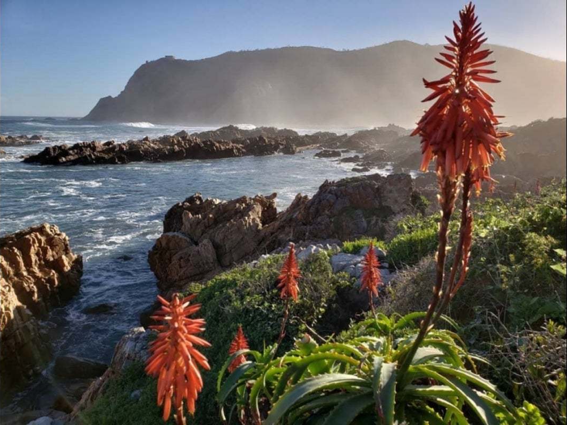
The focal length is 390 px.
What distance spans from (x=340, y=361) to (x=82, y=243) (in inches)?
726

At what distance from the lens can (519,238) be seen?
4.51 metres

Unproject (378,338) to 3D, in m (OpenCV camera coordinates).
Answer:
(0.52, 0.69, 2.15)

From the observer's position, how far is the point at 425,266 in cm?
469

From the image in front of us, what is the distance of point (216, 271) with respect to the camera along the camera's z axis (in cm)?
1248

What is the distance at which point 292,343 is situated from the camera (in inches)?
194

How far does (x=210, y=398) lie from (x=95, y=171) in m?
35.1

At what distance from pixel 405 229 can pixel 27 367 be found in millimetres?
9323

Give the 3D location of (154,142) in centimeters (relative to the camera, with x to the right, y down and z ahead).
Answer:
(-1617, -878, 4947)

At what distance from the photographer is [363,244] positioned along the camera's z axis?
743 centimetres

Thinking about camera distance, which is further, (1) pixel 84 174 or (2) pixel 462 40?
(1) pixel 84 174

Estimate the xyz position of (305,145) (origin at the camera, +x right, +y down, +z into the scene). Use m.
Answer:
(3.23, -9.95, 58.29)

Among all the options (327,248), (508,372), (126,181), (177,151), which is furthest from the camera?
(177,151)

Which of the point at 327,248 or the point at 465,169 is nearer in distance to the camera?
the point at 465,169

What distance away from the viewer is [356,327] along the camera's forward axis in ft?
10.3

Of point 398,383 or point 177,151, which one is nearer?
point 398,383

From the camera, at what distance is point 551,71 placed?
60.9 meters

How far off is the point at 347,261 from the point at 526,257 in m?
3.04

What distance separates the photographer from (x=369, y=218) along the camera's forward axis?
41.5 ft

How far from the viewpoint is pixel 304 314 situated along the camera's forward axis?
205 inches

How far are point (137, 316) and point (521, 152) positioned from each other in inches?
1154

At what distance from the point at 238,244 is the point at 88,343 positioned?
5189 mm

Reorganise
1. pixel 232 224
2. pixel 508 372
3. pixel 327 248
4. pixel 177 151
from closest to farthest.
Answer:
pixel 508 372
pixel 327 248
pixel 232 224
pixel 177 151
